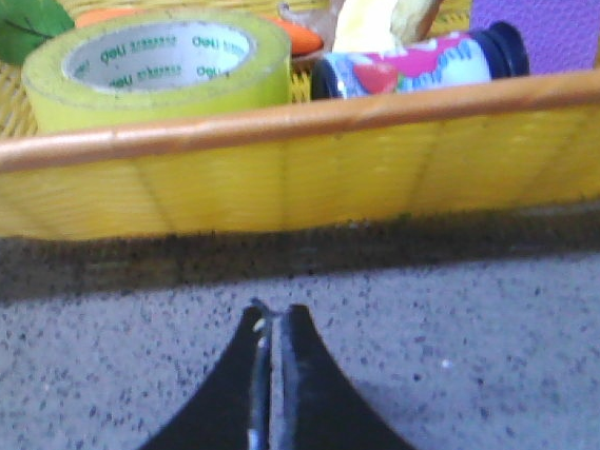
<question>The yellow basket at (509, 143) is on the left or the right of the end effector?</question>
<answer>right</answer>
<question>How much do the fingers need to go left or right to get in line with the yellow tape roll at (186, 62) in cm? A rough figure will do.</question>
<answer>left by 4</answer>
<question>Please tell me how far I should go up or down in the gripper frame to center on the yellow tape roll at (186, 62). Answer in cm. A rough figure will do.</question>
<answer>up by 4</answer>
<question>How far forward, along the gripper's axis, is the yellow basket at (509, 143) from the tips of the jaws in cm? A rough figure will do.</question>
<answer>5</answer>
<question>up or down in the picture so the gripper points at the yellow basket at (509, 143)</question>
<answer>up</answer>
